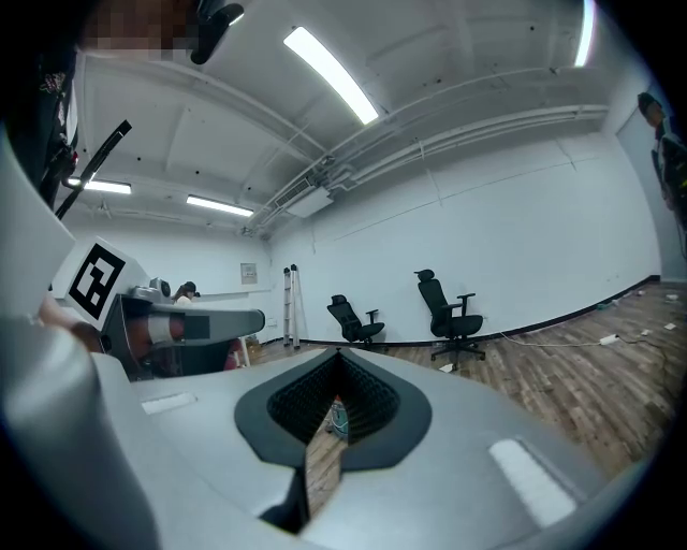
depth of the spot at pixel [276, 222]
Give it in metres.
4.16 metres
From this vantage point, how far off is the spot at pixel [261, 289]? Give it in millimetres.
4213 millimetres
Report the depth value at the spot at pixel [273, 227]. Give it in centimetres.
428 centimetres
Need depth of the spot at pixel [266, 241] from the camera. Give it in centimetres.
465 centimetres
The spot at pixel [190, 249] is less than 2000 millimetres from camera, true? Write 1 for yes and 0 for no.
0
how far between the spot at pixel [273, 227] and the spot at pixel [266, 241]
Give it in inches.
24 inches
